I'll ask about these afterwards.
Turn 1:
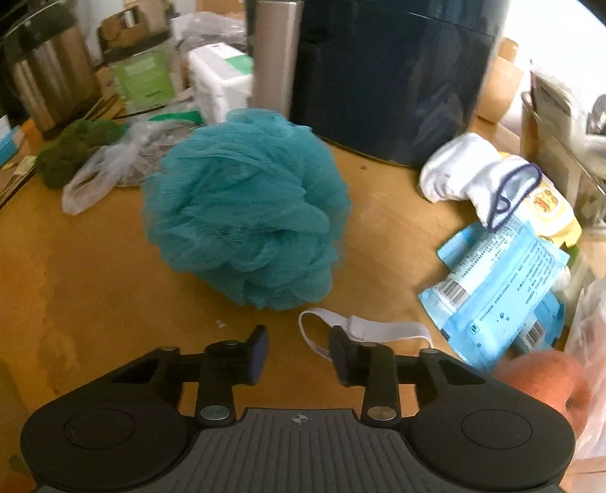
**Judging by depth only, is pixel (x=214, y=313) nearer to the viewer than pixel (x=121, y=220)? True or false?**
True.

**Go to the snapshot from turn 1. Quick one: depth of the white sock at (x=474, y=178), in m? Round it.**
0.18

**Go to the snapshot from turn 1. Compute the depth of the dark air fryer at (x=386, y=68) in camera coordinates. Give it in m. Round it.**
0.17

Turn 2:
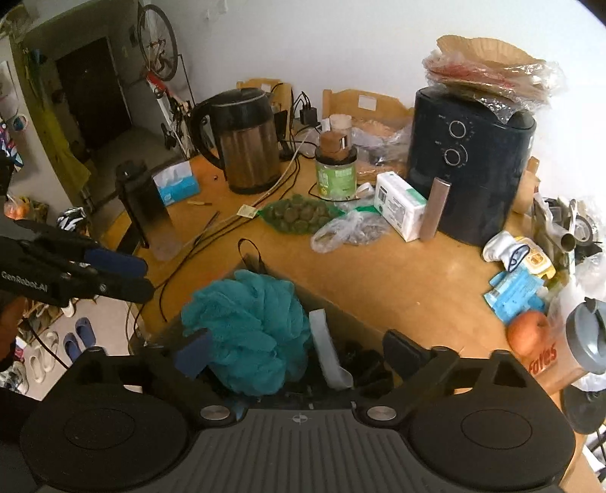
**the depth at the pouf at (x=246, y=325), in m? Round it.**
0.23

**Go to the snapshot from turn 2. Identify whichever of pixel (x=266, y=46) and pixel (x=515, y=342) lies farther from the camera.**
pixel (x=266, y=46)

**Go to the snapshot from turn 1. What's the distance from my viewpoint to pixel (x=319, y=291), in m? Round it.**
0.16

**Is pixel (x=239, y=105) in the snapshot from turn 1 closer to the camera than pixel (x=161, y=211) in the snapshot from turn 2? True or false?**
True.

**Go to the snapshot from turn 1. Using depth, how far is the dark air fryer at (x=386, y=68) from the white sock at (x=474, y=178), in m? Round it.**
0.10

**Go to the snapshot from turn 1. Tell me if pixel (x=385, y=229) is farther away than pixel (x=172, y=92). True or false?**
False.

